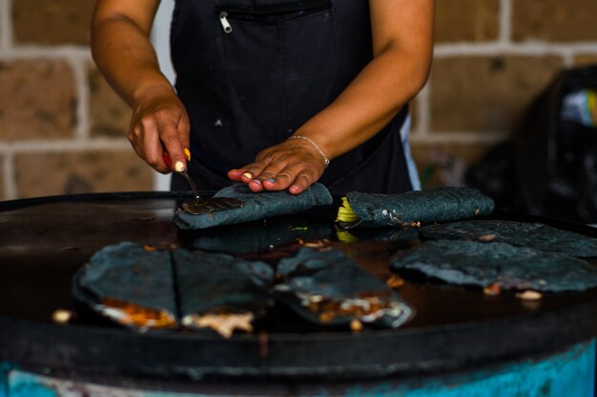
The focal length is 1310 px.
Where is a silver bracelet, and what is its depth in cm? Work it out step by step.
Position in the image: (315, 146)
Opposite edges: (292, 135), (329, 161)
Size in pixels = sqrt((329 - 292)**2 + (161 - 135)**2) = 45 px
Actual size ~ 6.9 cm
Distance = focal length * actual size / size in pixels = 1310 * 6.9 / 45 = 200.9 cm
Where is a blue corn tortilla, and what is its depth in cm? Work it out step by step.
Position in the image: (255, 206)
Opposite edges: (174, 221), (329, 192)
Size in pixels = sqrt((329 - 174)**2 + (221 - 192)**2) = 158 px
Actual size ~ 21.8 cm
Distance = focal length * actual size / size in pixels = 1310 * 21.8 / 158 = 180.7 cm
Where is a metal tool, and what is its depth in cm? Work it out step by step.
Position in the image: (199, 200)
Opposite edges: (162, 157), (222, 210)
Size in pixels = sqrt((222 - 162)**2 + (210 - 157)**2) = 80 px
Actual size ~ 11.0 cm
Distance = focal length * actual size / size in pixels = 1310 * 11.0 / 80 = 180.1 cm
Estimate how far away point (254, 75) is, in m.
2.246
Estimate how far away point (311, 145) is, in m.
2.003
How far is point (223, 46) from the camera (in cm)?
224.5
